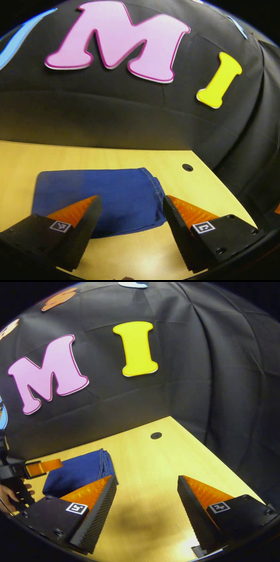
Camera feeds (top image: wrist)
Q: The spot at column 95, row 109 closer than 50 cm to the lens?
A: Yes
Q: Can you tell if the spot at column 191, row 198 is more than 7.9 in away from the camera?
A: Yes
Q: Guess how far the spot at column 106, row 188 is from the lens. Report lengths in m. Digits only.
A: 0.312
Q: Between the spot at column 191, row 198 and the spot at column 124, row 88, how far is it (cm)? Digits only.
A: 46.9
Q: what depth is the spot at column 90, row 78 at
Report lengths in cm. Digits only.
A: 24.9
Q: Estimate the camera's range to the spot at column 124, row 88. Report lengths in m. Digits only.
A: 0.305
